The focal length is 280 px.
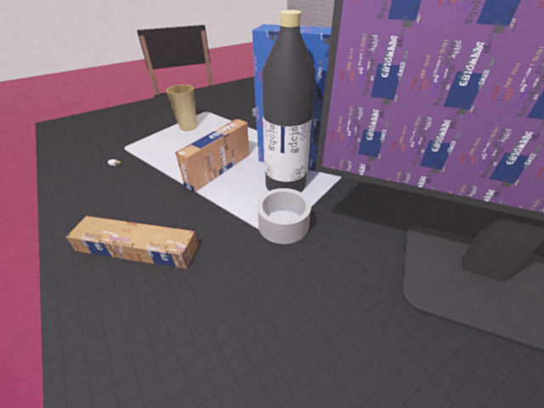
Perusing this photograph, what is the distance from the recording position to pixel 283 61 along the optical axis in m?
0.423

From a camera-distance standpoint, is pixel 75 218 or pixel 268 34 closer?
pixel 268 34

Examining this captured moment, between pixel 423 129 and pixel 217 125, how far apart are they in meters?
0.619

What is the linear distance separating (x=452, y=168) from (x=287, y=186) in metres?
0.292

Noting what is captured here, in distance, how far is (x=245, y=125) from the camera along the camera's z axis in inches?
25.30

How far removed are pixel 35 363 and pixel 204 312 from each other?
3.923 ft

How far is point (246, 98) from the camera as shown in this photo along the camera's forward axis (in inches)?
38.67

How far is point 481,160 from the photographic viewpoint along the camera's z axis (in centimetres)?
31.9

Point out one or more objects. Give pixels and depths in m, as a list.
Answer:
- bottle [287, 107]: 0.457 m
- cup [183, 106]: 0.745 m
- box [213, 154]: 0.595 m

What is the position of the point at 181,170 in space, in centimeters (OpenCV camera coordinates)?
(-18.5, -6.9, 57.8)

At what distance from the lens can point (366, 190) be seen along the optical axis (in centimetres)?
59.8

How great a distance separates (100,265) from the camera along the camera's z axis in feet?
1.515

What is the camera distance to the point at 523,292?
407 millimetres

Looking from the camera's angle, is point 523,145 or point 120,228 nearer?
point 523,145

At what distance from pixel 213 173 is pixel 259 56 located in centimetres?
24.9

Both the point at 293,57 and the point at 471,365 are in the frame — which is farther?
the point at 293,57

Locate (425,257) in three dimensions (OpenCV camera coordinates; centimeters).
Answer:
(24.7, 8.5, 45.5)

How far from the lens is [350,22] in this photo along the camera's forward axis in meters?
0.284
